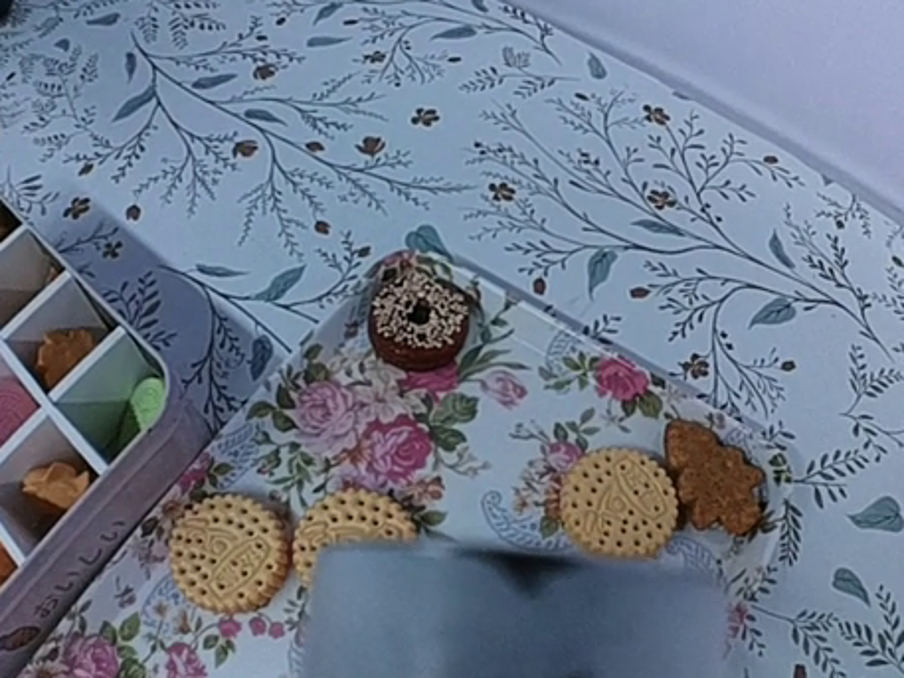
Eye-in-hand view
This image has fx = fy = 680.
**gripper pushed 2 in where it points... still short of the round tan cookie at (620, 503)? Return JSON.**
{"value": true}

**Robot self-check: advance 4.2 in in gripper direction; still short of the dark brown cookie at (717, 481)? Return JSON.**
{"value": true}

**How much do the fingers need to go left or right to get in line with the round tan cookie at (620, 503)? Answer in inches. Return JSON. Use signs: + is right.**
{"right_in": 1.8}

